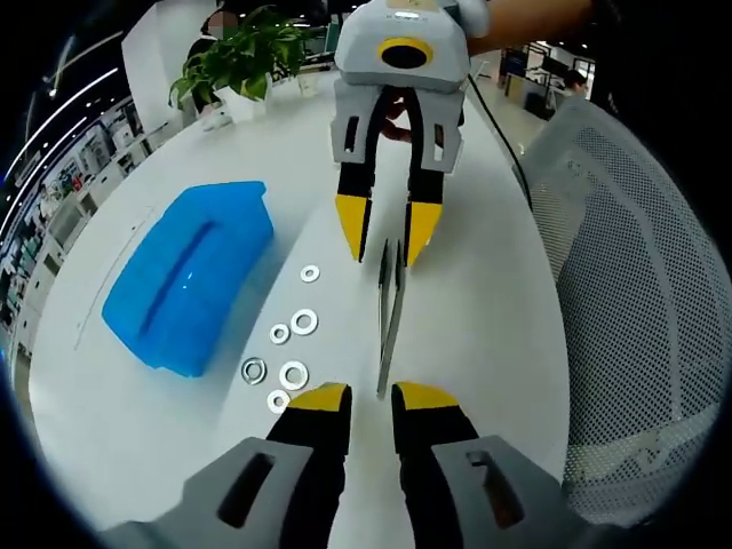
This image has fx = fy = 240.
Q1. How far from the camera would you say the tweezers at 389,309 is?
A1. About 0.166 m.

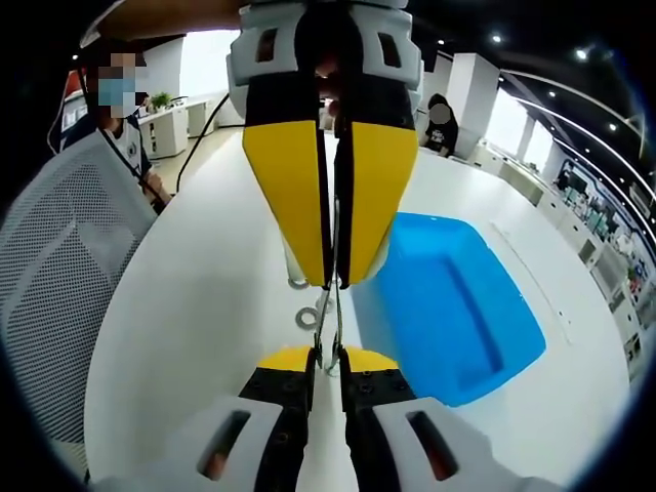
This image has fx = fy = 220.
Q2. How far from the camera would you say the spot at 260,255 is?
A2. About 0.204 m.

